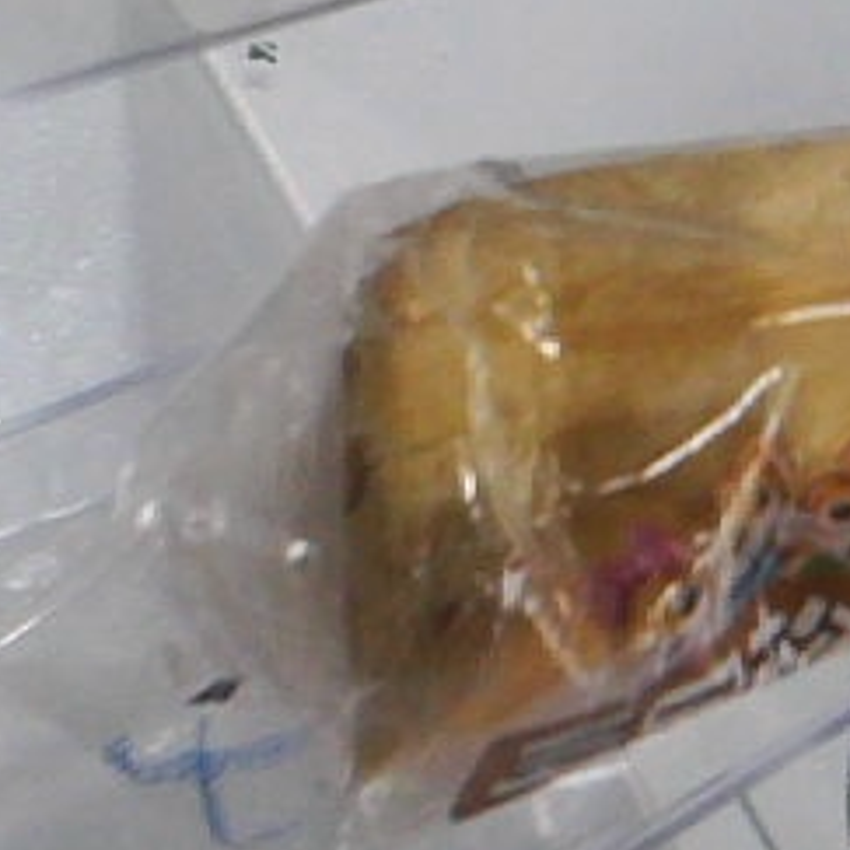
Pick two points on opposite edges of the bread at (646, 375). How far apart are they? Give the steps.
True size ~ 5.4 cm
Edges: (598, 171), (716, 664)
Size in the image = sqrt((716 - 598)**2 + (664 - 171)**2) = 507 px
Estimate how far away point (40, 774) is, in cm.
30.9
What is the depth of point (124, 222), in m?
0.37
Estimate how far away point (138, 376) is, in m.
0.35
